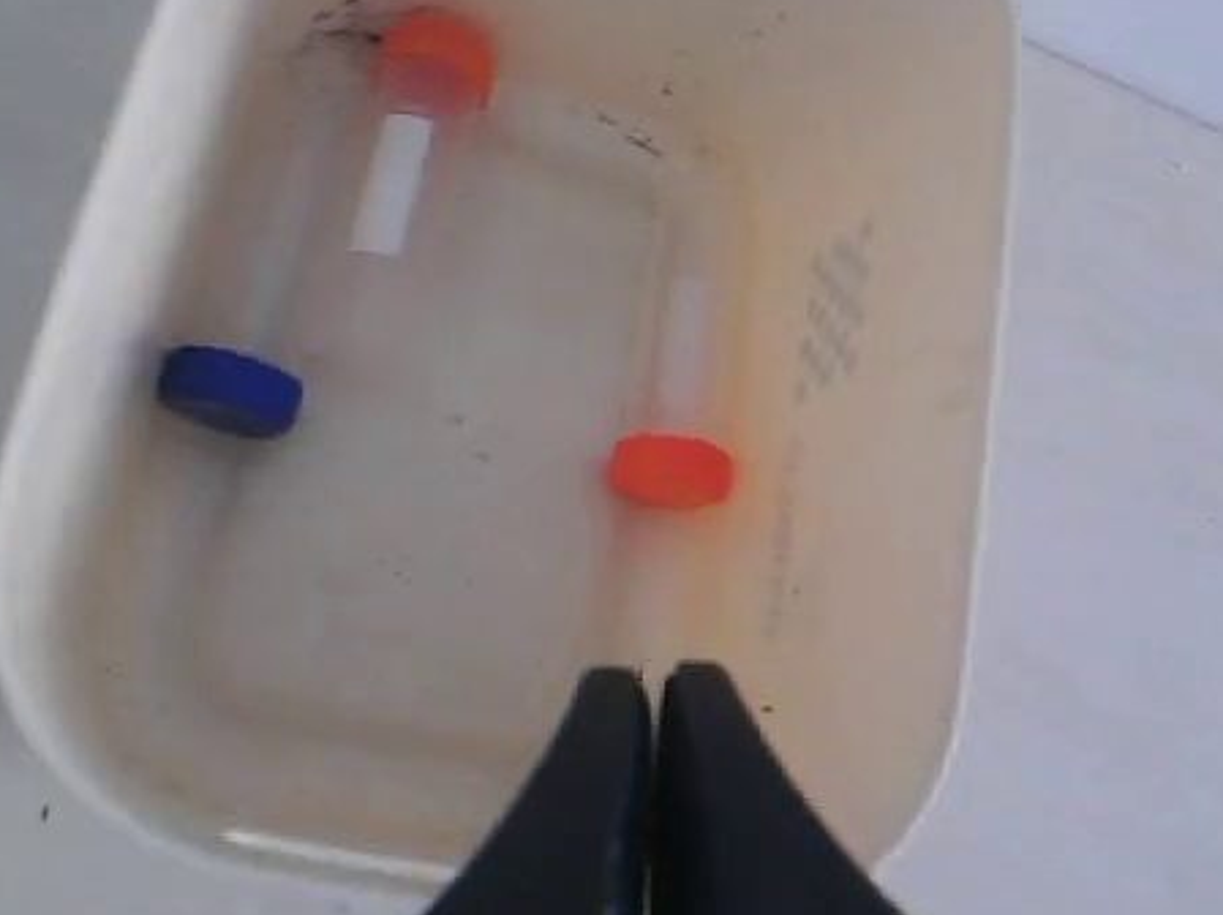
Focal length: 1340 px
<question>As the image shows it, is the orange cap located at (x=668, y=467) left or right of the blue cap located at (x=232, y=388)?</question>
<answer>right</answer>
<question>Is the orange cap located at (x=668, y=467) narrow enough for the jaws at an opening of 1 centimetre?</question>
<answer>no</answer>
